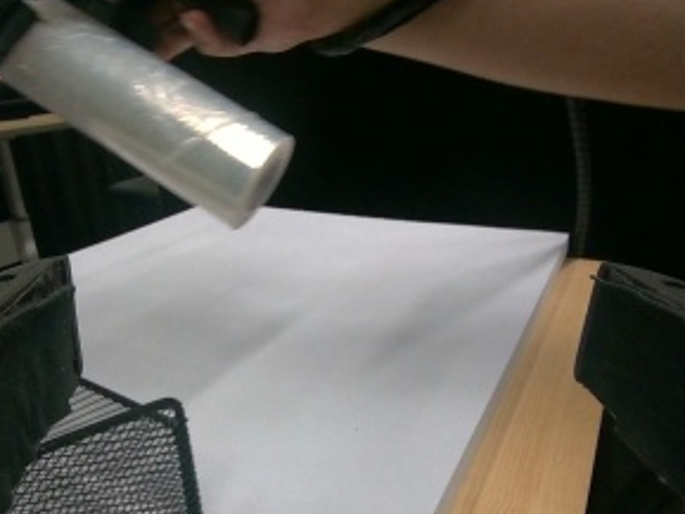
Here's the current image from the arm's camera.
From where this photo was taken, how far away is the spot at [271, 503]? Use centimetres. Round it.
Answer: 21
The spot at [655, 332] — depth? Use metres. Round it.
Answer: 0.08
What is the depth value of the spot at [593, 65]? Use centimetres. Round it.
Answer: 28
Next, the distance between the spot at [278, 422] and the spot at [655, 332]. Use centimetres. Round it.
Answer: 21
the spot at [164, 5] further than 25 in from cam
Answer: no
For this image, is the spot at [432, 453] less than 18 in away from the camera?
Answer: yes
